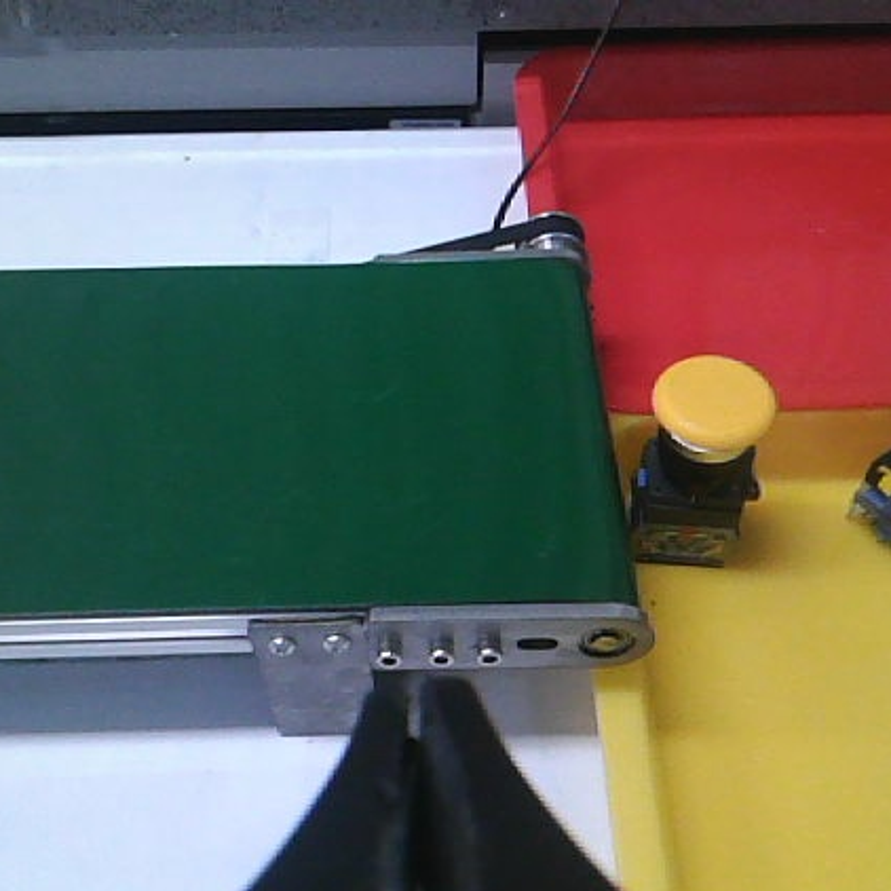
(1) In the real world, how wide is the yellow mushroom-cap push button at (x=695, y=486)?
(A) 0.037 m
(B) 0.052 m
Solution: A
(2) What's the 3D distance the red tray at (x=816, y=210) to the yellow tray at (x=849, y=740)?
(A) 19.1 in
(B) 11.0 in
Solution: B
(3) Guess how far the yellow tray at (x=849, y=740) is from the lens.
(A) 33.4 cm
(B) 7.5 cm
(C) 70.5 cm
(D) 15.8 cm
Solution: A
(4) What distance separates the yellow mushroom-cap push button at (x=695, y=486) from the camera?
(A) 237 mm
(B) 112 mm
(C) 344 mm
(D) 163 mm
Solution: C
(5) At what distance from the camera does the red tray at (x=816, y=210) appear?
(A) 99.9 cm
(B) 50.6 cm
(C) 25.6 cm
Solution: B
